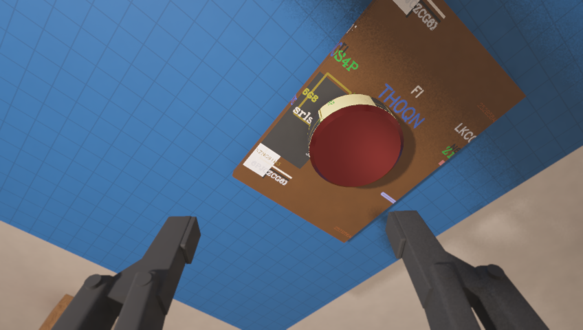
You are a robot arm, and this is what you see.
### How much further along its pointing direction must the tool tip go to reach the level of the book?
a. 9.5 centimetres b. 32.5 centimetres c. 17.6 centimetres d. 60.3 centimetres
c. 17.6 centimetres

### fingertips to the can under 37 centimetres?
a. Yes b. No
a. Yes

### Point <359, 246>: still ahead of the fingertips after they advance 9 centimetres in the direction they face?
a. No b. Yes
b. Yes

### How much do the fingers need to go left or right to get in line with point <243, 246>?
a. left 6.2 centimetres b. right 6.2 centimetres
a. left 6.2 centimetres

